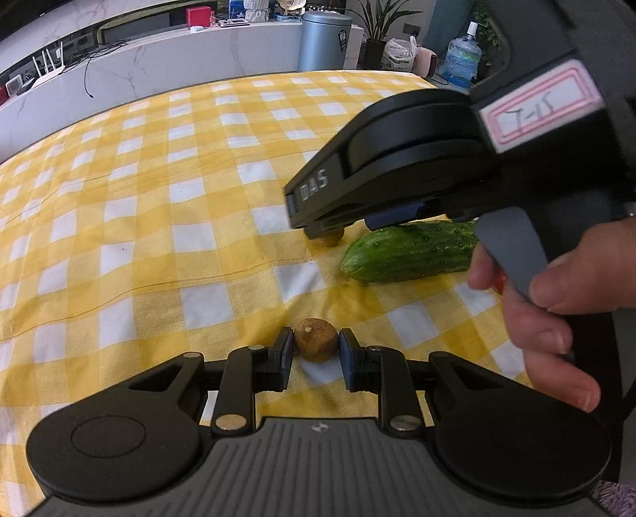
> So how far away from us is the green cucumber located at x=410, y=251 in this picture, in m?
The camera is 0.178 m from the green cucumber located at x=410, y=251.
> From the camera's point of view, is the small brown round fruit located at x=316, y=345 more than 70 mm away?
yep
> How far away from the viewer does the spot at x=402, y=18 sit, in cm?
Maybe 155.4 cm.
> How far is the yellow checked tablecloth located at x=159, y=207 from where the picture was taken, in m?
0.211 m.
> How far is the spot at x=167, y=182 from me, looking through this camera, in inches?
Close to 9.0 in.
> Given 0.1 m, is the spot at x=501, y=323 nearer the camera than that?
nope
